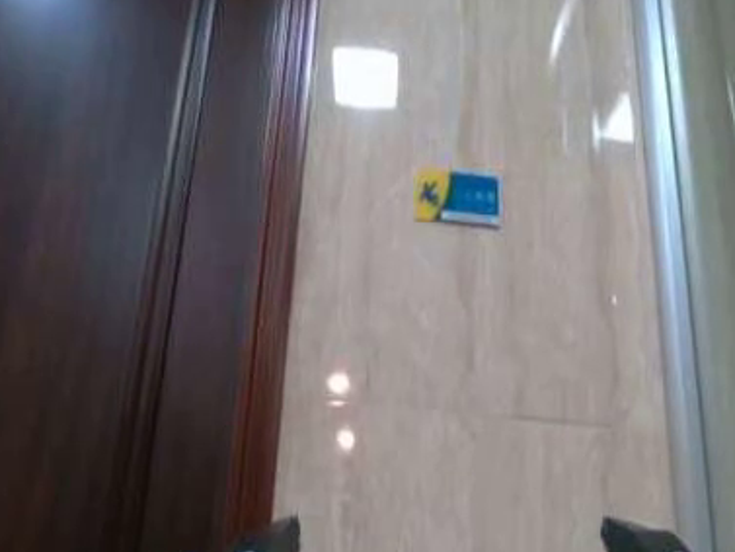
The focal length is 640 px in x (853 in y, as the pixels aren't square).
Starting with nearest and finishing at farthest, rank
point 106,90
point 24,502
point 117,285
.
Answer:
point 24,502
point 117,285
point 106,90

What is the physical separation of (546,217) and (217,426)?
0.508m

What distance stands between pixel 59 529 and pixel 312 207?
452mm

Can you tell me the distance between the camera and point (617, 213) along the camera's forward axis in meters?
0.892

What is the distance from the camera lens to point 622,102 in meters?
0.957

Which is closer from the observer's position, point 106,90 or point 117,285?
point 117,285

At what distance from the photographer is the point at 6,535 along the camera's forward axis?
0.826m

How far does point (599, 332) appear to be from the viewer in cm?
82.9

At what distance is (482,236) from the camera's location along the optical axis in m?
0.874

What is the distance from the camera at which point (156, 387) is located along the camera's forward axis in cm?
89.2

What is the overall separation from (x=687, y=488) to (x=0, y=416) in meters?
0.893

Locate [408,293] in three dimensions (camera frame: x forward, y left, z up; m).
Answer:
(0.843, -0.056, -0.018)

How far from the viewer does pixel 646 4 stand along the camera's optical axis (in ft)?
3.206

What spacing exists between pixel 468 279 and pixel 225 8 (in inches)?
22.59

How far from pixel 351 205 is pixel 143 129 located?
37.0 centimetres

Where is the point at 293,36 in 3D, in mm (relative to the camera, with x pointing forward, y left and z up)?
(952, 106, 261)

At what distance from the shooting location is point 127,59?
107.7 centimetres

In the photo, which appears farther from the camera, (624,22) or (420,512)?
(624,22)

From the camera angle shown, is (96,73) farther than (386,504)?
Yes

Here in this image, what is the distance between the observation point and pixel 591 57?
983 mm

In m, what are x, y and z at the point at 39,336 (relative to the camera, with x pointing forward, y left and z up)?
(0.916, 0.454, -0.065)

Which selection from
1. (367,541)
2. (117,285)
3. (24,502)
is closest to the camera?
(367,541)

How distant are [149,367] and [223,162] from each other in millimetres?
263
